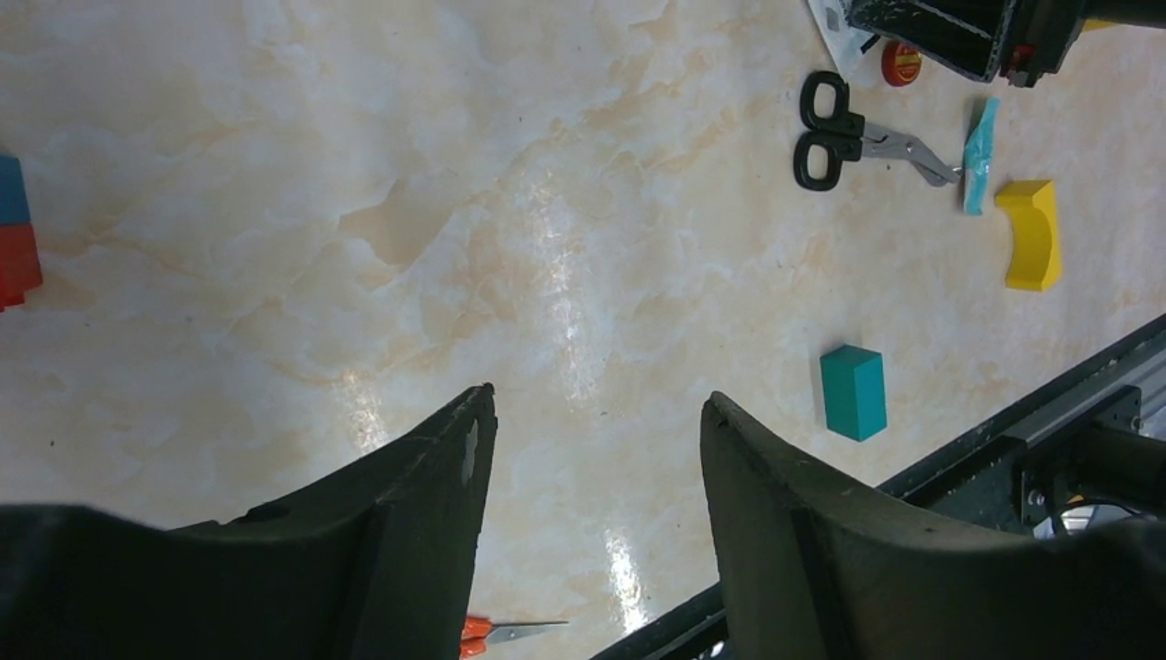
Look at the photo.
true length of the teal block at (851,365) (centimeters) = 6
